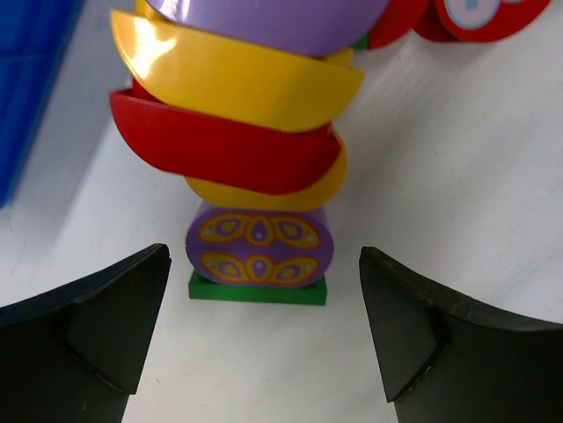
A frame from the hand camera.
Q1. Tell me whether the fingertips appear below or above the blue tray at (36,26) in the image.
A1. Below

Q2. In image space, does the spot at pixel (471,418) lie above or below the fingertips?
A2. Below

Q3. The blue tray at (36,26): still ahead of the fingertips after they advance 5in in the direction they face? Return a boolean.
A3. False

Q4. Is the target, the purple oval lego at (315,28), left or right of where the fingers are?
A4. right

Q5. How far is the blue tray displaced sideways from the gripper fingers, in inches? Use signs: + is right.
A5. -3.2

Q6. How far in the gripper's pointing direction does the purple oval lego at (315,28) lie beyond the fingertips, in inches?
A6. 0.2

